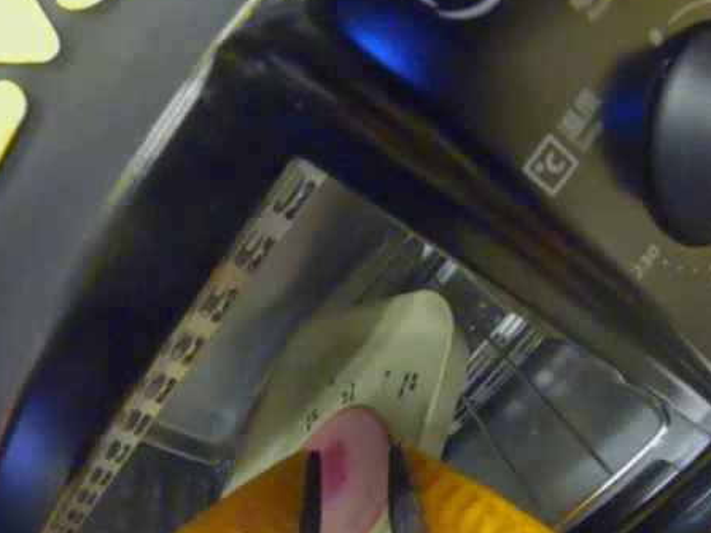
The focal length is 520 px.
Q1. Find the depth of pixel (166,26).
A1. Pixel (166,26) sits about 0.361 metres away.

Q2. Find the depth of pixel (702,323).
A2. Pixel (702,323) sits about 0.082 metres away.

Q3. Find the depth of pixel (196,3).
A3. Pixel (196,3) sits about 0.360 metres away.

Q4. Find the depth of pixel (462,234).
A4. Pixel (462,234) sits about 0.067 metres away.

